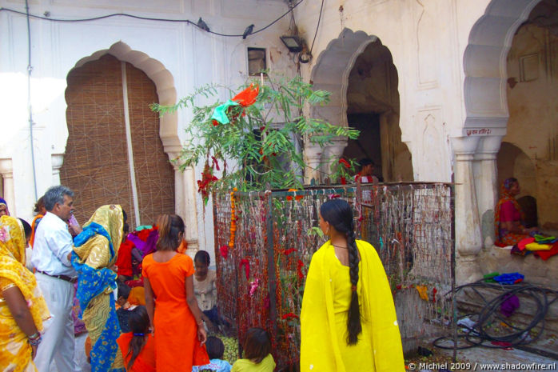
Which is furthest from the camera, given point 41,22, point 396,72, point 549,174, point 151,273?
point 396,72

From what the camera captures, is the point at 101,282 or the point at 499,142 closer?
the point at 101,282

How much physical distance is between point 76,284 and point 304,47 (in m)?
5.33

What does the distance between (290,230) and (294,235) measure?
5 cm

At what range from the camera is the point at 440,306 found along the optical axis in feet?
14.0

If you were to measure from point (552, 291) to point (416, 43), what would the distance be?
314cm

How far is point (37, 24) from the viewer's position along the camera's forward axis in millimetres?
6301

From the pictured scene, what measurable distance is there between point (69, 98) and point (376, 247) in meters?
4.82

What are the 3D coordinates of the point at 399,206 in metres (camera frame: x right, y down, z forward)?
(0.98, 0.16, 4.14)

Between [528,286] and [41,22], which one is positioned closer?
[528,286]

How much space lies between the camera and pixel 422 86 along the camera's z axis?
6.06 m

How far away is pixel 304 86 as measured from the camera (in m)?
4.93

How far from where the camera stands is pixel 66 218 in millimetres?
3934

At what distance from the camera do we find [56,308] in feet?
12.4

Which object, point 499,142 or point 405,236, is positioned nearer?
point 405,236

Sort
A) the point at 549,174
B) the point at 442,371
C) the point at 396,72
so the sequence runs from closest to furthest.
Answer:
1. the point at 442,371
2. the point at 549,174
3. the point at 396,72

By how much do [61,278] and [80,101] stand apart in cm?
375

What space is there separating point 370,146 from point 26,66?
21.3ft

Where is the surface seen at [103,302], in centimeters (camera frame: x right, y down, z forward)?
(-133, 89, 386)

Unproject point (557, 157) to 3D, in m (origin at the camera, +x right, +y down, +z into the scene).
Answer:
(4.20, -0.43, 7.66)

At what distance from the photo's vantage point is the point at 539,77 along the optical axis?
7.81m

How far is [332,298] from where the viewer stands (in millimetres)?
2428

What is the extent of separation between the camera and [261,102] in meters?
4.66
